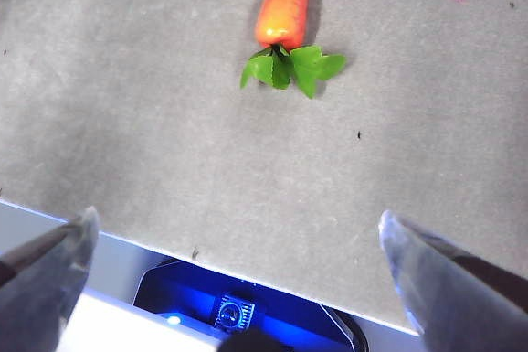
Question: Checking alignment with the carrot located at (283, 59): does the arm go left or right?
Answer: Right

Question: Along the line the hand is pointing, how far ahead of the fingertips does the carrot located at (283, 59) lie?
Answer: 20.9 centimetres

